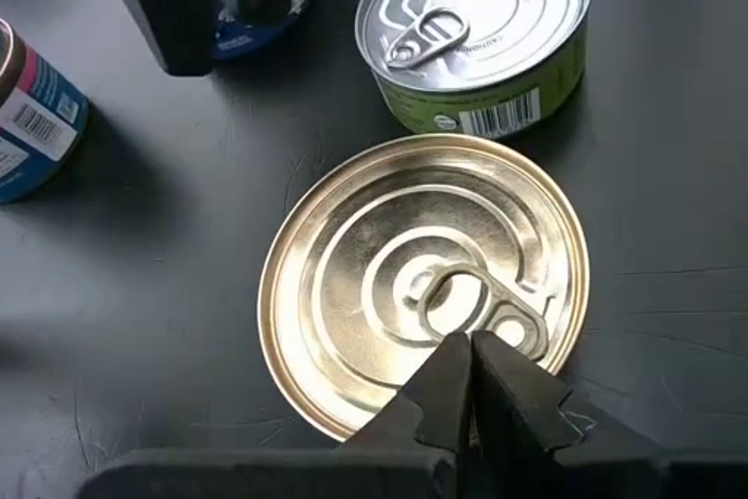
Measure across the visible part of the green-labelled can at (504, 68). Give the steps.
Actual size ≈ 7.5 cm
Opposite edges: (373, 68), (583, 68)
Apparent size = 583 - 373 = 210 px
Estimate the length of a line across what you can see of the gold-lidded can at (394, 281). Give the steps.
Actual size ≈ 8.5 cm
Opposite edges: (259, 324), (578, 223)
Apparent size = sqrt((578 - 259)^2 + (324 - 223)^2) = 335 px
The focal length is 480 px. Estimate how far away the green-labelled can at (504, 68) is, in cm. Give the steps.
Depth = focal length * actual size / apparent size = 480 * 7.5 / 210 = 17.1 cm
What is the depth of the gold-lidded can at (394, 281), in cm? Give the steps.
Depth = focal length * actual size / apparent size = 480 * 8.5 / 335 = 12.2 cm
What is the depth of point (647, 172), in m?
0.161
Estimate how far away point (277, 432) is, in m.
0.158
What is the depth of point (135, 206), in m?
0.216
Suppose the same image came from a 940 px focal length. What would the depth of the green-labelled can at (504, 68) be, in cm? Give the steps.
Depth = focal length * actual size / apparent size = 940 * 7.5 / 210 = 33.6 cm
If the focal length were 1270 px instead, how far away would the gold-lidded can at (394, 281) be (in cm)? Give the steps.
Depth = focal length * actual size / apparent size = 1270 * 8.5 / 335 = 32.2 cm
